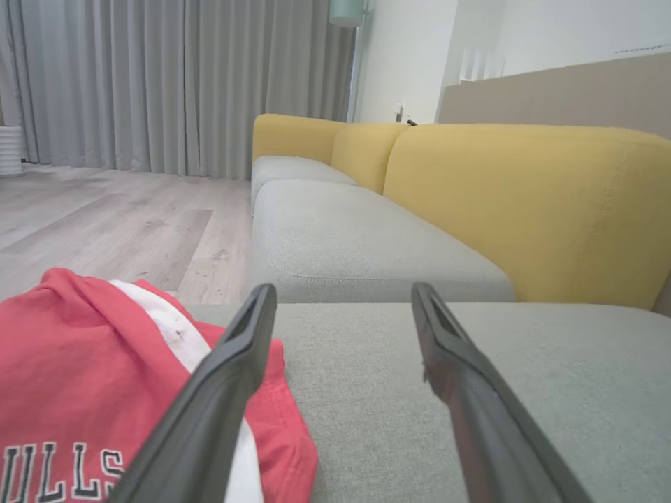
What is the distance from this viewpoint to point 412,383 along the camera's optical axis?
0.297 metres

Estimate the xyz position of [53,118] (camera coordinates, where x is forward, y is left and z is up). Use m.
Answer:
(2.864, 2.369, 1.122)

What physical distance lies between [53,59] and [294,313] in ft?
11.871

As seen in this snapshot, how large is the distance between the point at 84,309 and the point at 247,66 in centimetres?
342.8

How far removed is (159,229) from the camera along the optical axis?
5.720 ft

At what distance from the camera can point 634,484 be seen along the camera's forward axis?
0.222m

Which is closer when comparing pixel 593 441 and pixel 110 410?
pixel 110 410

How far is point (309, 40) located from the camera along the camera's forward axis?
3.164m

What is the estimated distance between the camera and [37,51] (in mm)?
2693

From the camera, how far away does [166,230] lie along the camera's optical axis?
1736 mm

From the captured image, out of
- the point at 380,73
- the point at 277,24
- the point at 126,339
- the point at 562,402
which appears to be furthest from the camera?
the point at 277,24

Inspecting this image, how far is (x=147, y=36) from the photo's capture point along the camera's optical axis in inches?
112.51

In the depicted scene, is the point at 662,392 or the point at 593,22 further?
the point at 593,22

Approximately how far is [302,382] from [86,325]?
163 mm

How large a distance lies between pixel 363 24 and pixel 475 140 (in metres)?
2.583

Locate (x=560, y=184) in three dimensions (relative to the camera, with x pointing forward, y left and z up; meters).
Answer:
(0.721, -0.481, 0.143)

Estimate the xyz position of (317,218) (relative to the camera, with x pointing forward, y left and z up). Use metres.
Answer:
(0.892, 0.046, 0.085)

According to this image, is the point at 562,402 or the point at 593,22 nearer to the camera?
the point at 562,402

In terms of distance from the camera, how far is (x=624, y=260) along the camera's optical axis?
679 mm

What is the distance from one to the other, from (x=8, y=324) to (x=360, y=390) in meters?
0.234

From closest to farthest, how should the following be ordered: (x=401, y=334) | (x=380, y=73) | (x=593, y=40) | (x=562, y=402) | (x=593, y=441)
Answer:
1. (x=593, y=441)
2. (x=562, y=402)
3. (x=401, y=334)
4. (x=593, y=40)
5. (x=380, y=73)

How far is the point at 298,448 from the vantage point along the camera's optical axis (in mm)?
197

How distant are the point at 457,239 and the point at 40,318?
925mm
